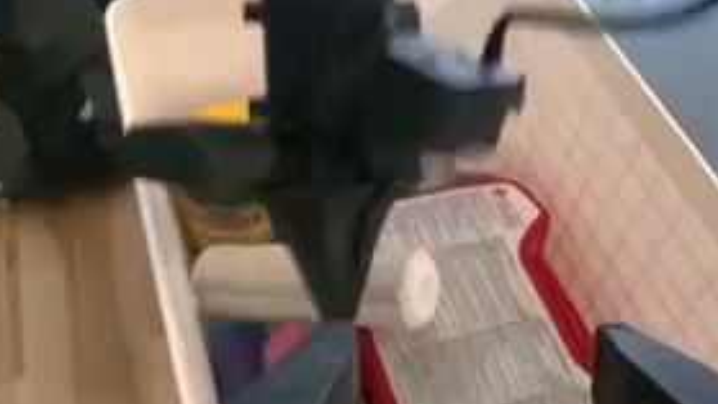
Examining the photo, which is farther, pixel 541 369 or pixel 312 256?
pixel 541 369

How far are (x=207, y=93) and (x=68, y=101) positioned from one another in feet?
0.511

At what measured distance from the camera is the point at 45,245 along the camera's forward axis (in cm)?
68.9

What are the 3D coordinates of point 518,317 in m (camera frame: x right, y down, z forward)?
(0.105, 0.076, 0.541)

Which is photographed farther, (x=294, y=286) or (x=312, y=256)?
(x=294, y=286)

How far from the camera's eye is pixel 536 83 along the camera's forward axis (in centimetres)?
60.8

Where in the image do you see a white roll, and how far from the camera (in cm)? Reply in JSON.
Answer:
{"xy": [407, 289], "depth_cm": 53.1}

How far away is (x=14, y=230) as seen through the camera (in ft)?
2.291

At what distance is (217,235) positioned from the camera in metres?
0.557

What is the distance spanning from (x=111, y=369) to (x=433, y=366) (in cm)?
24.7

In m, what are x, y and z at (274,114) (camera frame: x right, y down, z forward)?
(-0.035, -0.037, 0.355)

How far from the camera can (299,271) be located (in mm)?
386

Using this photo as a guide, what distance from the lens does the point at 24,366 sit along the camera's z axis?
2.025 feet

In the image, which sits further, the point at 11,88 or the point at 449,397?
the point at 11,88

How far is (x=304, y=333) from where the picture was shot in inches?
21.06

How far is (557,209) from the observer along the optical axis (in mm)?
603

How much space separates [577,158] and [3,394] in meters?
0.436

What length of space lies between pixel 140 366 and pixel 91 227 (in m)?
0.143

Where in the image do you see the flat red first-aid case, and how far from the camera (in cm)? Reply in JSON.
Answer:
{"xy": [477, 351], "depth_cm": 52.5}
